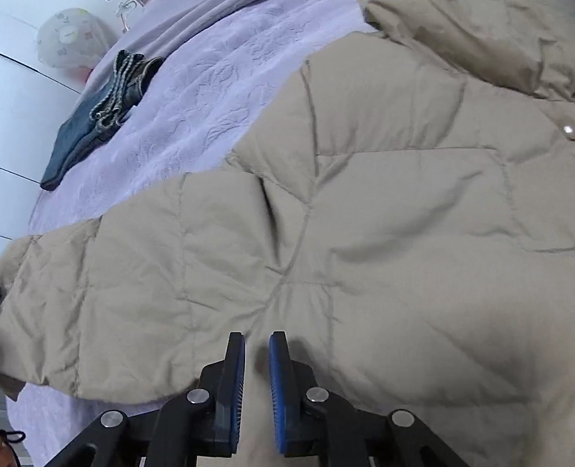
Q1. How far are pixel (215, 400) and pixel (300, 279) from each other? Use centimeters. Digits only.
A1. 7.4

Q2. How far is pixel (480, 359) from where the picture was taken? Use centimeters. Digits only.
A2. 8.7

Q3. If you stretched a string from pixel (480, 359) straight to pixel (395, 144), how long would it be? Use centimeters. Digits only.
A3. 11.3

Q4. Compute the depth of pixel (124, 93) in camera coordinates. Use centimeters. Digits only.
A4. 41.7

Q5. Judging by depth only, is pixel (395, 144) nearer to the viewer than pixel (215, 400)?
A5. no

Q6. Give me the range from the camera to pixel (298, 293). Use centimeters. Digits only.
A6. 13.3

